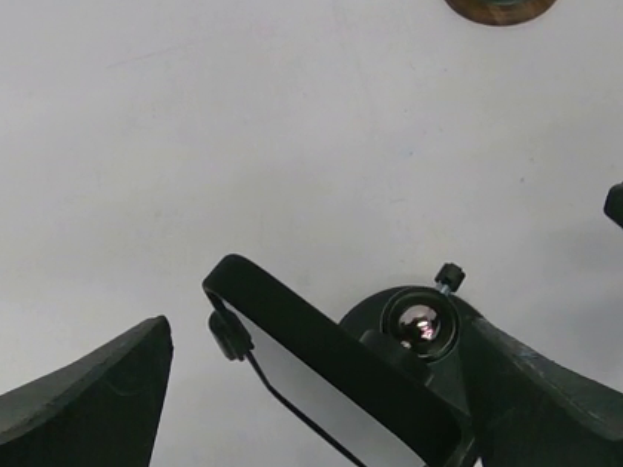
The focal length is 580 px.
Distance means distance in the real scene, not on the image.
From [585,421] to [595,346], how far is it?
0.987ft

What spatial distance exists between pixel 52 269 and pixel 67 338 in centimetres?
5.4

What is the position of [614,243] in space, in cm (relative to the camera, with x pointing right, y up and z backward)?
(19.4, -0.7, -36.6)

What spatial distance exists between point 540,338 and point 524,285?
0.035 metres

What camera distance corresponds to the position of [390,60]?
0.440m

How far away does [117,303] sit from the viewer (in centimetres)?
40.2

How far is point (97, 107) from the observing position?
0.464 meters

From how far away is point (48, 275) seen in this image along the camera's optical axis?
41.7 centimetres

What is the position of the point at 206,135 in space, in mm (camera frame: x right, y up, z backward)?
(-78, 72, -440)

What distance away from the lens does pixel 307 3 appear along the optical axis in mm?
470

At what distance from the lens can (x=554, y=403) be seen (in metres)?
0.088

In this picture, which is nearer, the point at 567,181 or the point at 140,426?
the point at 140,426

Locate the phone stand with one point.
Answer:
(340,396)

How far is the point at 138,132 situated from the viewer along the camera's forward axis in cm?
45.0

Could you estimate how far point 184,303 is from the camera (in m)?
0.395

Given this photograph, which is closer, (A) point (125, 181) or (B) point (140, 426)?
(B) point (140, 426)

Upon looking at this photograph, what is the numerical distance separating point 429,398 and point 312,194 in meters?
0.286

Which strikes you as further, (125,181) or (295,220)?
(125,181)
